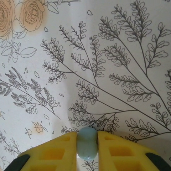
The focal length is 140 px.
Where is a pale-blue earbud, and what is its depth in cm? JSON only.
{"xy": [87, 144], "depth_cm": 9.0}
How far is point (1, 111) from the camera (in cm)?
15.3
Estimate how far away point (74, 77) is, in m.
0.10
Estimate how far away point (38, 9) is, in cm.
10.6
